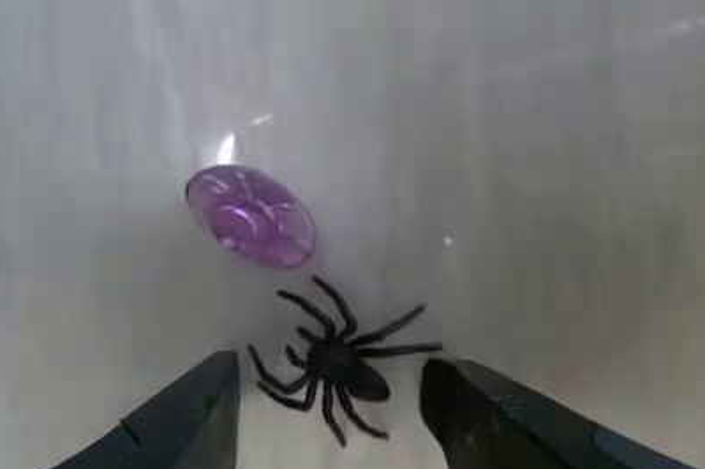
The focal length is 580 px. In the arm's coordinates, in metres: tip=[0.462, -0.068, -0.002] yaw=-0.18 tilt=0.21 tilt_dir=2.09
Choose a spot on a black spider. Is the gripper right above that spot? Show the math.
Black spider: at (333, 369)
Going straight down, the gripper lands at: (352, 384)
Error right in the image: about -0.003 m
Error up in the image: about 0.005 m
Image right, in the arm's axes = (cos(yaw), sin(yaw)) = (cos(-0.18), sin(-0.18)) = (0.984, -0.179)
Image up, in the arm's axes = (-sin(yaw), cos(yaw)) = (0.179, 0.984)
Move = error right * image right + error up * image up = -0.003 * (0.984, -0.179) + 0.005 * (0.179, 0.984) = (-0.002, 0.005) m
Goal = tip + move = (0.462, -0.068) + (-0.002, 0.005) = (0.460, -0.063) m
Distance to move = sqrt((-0.002)^2 + 0.005^2) = 0.005 m
Lined up (within 0.02 m)? 0.005 < 0.02, so yes
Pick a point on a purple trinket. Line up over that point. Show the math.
Purple trinket: at (251, 217)
Going straight down, the gripper lands at: (352, 384)
Error right in the image: about -0.017 m
Error up in the image: about 0.031 m
Image right, in the arm's axes = (cos(yaw), sin(yaw)) = (cos(-0.18), sin(-0.18)) = (0.984, -0.179)
Image up, in the arm's axes = (-sin(yaw), cos(yaw)) = (0.179, 0.984)
Move = error right * image right + error up * image up = -0.017 * (0.984, -0.179) + 0.031 * (0.179, 0.984) = (-0.011, 0.034) m
Goal = tip + move = (0.462, -0.068) + (-0.011, 0.034) = (0.451, -0.034) m
Distance to move = sqrt((-0.011)^2 + 0.034^2) = 0.036 m
Lined up before moving (within 0.02 m)? 0.036 >= 0.02, so no
